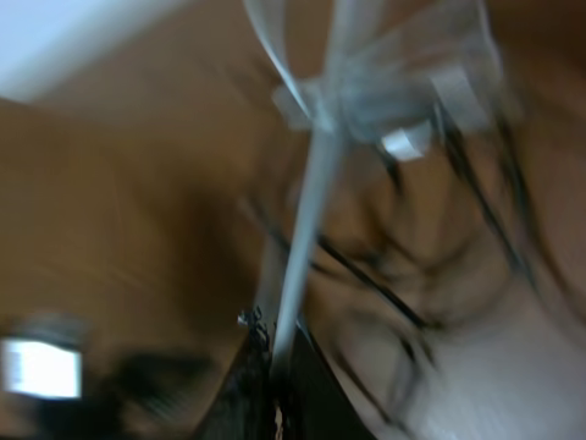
quick q: the spot at pixel x=217, y=208 farther from cam than the spot at pixel x=554, y=238? Return JSON. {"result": true}
What's the straight distance from the spot at pixel x=73, y=105 over to the spot at pixel x=217, y=208? Measure in cm. Return JSON. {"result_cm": 36}
Which object, the spot at pixel x=454, y=51 or the spot at pixel x=73, y=105, has more distance to the camera? Return JSON. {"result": "spot at pixel x=73, y=105"}
Give me the range from the camera to the spot at pixel x=565, y=61. Measure in cm. Return JSON. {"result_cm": 22}
